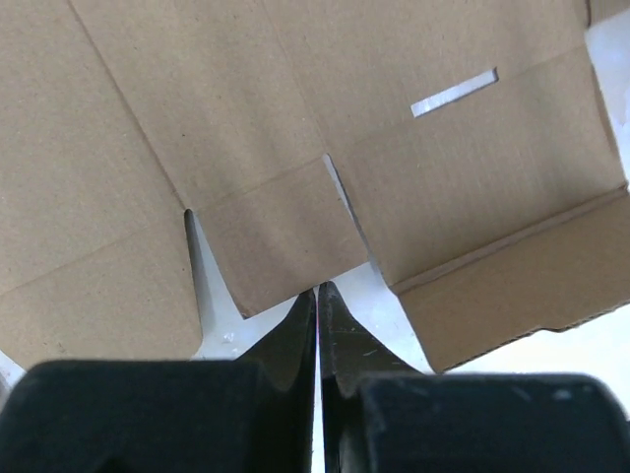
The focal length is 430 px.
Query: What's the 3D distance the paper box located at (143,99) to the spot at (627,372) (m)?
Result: 0.217 m
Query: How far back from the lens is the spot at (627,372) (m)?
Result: 0.178 m
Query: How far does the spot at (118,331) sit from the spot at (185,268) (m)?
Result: 0.035 m
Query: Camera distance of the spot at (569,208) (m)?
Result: 0.152 m
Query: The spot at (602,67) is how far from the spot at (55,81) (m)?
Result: 0.175 m
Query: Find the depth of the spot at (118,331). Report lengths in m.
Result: 0.153 m
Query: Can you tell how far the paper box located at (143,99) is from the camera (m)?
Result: 0.131 m
